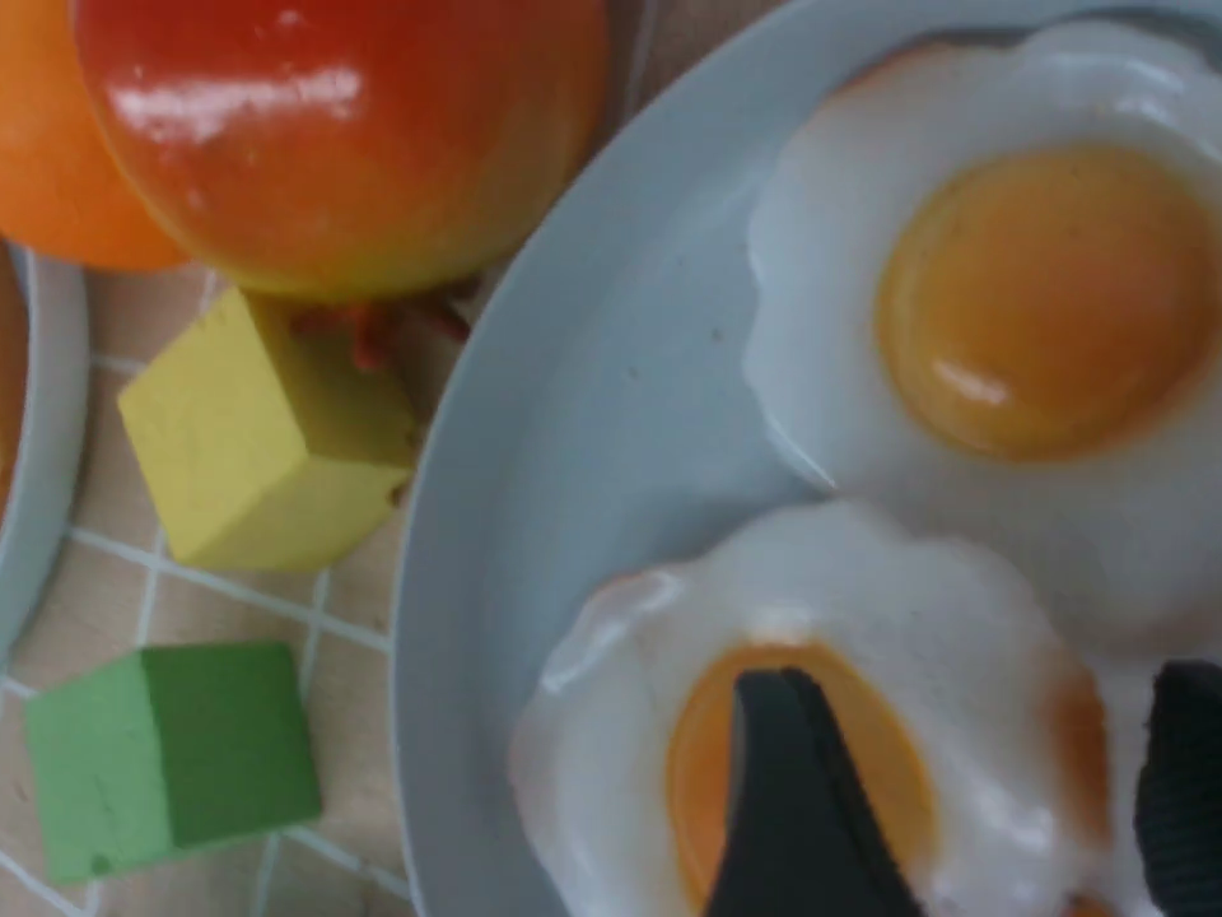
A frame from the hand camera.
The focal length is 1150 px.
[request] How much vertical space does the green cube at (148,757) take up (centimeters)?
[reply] Around 3.6cm.
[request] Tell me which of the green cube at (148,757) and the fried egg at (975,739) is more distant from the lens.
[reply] The green cube.
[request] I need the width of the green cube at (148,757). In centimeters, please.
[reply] Around 4.9cm.
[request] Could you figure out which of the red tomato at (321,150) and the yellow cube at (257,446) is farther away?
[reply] The yellow cube.
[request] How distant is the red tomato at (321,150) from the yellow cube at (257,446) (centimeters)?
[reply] Around 5.4cm.
